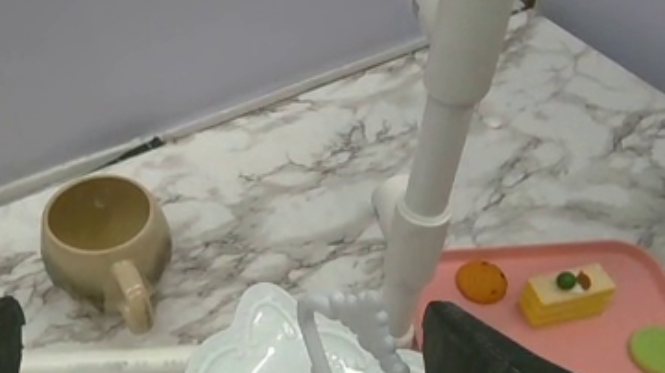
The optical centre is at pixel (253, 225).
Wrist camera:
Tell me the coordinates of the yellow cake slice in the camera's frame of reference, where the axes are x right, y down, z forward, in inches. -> (9.5, 2.1, 22.0)
